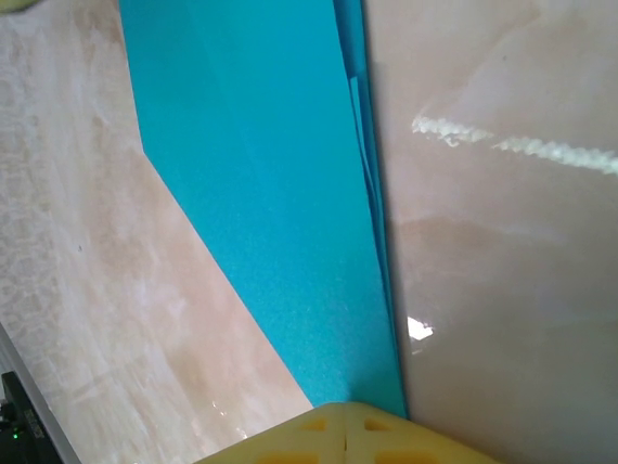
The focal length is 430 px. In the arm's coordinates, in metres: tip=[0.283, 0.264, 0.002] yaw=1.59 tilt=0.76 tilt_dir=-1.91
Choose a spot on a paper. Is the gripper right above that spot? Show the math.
Paper: pixel (272, 195)
Spot straight below the gripper: (352, 424)
Error right in the image ≈ -0.018 m
Error up in the image ≈ 0.049 m
Image right, in the arm's axes = (cos(yaw), sin(yaw)) = (cos(1.59), sin(1.59)) = (-0.019, 1.000)
Image up, in the arm's axes = (-sin(yaw), cos(yaw)) = (-1.000, -0.019)
Move = error right * image right + error up * image up = -0.018 * (-0.019, 1.000) + 0.049 * (-1.000, -0.019) = (-0.049, -0.019) m
Goal = tip + move = (0.283, 0.264) + (-0.049, -0.019) = (0.234, 0.245) m
Distance to move = sqrt((-0.049)^2 + (-0.019)^2) = 0.053 m
Lined up (within 0.02 m)? 0.053 >= 0.02, so no
